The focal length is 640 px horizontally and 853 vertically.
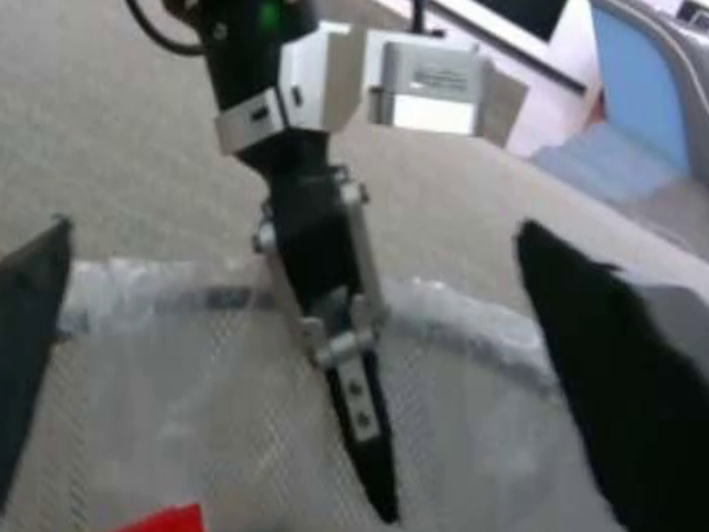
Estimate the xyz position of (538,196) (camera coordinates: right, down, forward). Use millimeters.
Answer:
(620, -183, 2355)

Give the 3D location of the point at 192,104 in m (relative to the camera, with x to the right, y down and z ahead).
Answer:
(-0.381, -0.282, 1.451)

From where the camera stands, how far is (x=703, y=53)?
15.005 feet

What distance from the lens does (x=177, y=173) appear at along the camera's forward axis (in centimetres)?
118.4

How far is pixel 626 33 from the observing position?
4755 millimetres

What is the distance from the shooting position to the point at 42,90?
116.3 centimetres

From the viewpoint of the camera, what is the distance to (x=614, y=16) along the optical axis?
187.81 inches

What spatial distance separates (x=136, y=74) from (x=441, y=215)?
0.852m

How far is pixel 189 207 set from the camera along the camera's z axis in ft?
3.648

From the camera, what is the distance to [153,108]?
1348 millimetres

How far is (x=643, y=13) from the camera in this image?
4.684 metres

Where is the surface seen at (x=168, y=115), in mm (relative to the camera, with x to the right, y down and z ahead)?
(-410, -248, 1358)

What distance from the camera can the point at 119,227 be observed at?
3.147ft

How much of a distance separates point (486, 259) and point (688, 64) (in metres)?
3.559
